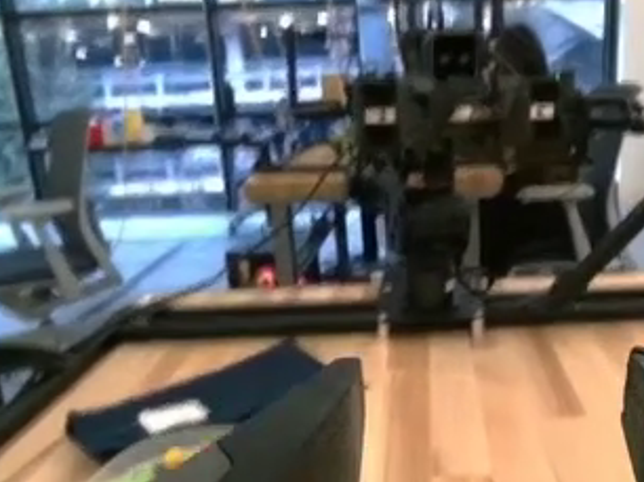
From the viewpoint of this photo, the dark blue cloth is 62 cm away.
